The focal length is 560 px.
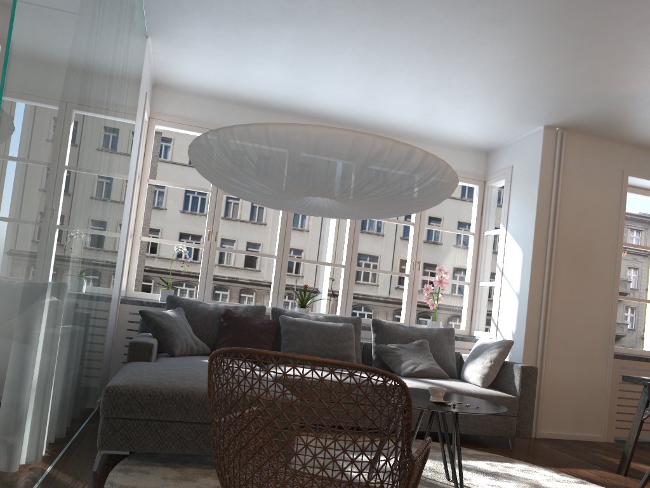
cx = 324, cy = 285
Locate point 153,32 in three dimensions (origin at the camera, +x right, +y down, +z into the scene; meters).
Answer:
(-1.27, -1.88, 4.15)

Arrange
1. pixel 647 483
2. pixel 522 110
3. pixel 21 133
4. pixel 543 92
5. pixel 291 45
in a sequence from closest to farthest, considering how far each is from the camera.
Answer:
pixel 21 133
pixel 647 483
pixel 291 45
pixel 543 92
pixel 522 110

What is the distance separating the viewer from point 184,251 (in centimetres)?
504

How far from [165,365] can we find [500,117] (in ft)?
11.8

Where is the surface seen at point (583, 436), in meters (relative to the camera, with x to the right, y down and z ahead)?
(2.35, 1.36, 5.09)

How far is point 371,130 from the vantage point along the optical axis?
5.68m

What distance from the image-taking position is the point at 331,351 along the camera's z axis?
4.60m

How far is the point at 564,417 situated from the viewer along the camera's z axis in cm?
505

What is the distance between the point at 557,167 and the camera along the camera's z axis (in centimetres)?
507

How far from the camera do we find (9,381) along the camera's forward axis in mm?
1757

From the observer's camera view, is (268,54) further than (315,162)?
Yes

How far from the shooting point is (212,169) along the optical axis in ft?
9.37

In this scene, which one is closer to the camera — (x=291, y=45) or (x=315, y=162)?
(x=315, y=162)

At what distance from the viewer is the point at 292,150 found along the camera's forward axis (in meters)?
2.46

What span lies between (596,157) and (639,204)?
61.8 feet

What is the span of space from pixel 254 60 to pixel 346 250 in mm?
1983

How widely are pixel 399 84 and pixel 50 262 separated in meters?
3.35

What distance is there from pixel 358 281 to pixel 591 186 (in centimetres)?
5068

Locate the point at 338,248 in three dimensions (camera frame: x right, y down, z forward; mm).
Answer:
(1312, -3841, 56605)

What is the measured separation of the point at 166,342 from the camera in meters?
4.03

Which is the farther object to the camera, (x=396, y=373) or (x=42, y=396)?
(x=396, y=373)

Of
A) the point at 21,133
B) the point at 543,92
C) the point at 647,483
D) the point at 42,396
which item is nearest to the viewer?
the point at 21,133

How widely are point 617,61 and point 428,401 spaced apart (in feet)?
9.04
